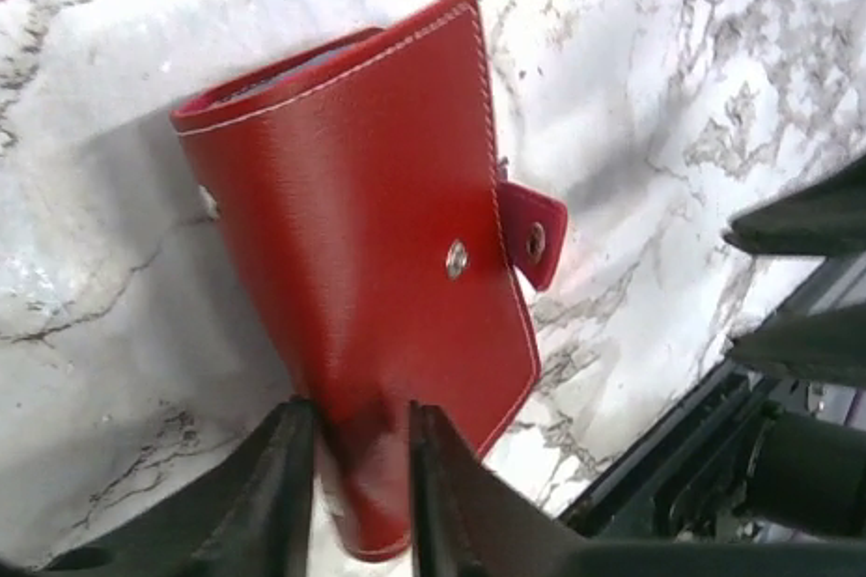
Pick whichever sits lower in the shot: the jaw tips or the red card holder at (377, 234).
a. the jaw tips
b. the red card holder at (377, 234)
a

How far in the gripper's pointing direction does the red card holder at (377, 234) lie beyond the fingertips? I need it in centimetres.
2.2 centimetres.

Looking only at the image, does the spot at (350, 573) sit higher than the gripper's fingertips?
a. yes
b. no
b

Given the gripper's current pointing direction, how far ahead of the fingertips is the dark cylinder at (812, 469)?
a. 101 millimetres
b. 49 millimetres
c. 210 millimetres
a

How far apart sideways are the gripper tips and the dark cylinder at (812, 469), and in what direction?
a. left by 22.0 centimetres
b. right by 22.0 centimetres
b

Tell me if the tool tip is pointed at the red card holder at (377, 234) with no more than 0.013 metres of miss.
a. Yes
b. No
b

